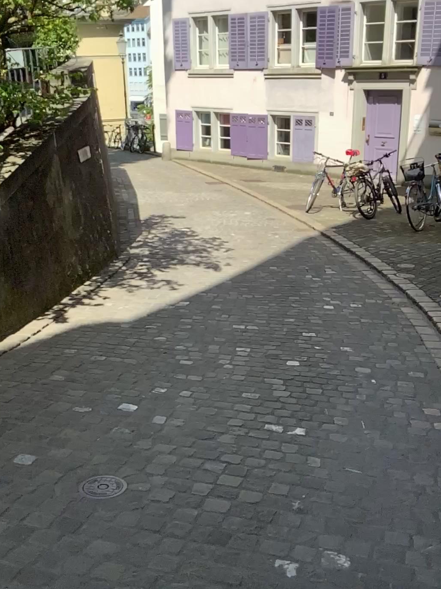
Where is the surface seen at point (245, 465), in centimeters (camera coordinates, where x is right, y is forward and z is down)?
(11, 298, 75)

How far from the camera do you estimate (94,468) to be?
287cm

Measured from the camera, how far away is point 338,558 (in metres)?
2.31

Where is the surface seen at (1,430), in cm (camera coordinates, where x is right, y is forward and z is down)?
(-103, 320, 64)

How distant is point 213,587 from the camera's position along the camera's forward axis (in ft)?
6.99

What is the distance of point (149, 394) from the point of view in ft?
12.3

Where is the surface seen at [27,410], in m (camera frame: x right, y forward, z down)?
(-0.98, 3.44, 0.59)

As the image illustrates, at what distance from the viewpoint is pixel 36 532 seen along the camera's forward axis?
93.7 inches

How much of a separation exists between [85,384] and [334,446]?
1.46 metres

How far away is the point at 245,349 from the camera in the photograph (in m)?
4.62

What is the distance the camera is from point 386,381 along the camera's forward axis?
4131 mm

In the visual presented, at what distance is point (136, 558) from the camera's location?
2260 millimetres

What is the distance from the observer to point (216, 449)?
3119 mm
